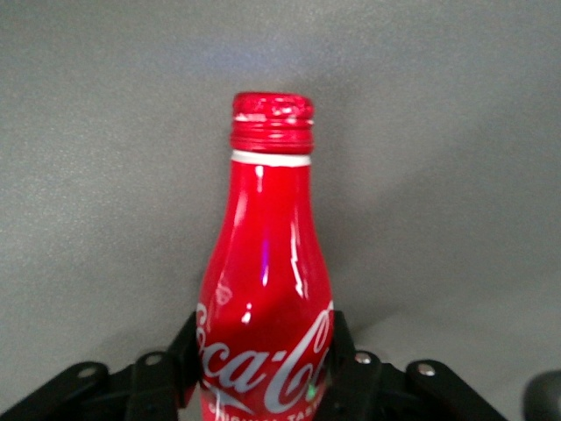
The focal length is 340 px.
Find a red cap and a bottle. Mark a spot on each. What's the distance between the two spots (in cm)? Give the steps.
Red cap: pixel (272, 123), depth ≈ 10.9 cm
Bottle: pixel (266, 304), depth ≈ 11.0 cm
Gap across the image ≈ 5.9 cm
Depth gap = 11.0 − 10.9 = 0.1 cm
Straight-line distance = √(gap across the image² + depth gap²) = √(5.9² + 0.1²) = 5.9 cm
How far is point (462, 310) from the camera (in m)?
0.162
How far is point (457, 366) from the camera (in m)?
0.169
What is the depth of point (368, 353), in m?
0.106
